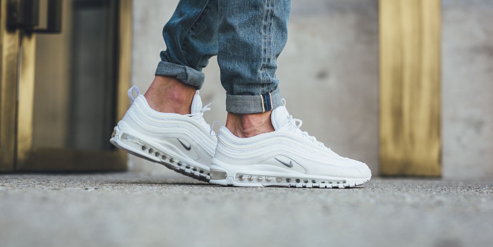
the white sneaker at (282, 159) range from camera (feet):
4.2
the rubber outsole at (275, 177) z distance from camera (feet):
4.2
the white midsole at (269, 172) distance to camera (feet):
4.2
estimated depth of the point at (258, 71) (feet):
4.1
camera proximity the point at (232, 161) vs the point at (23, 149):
point at (232, 161)
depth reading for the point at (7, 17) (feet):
5.7
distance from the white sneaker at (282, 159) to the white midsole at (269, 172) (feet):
0.1
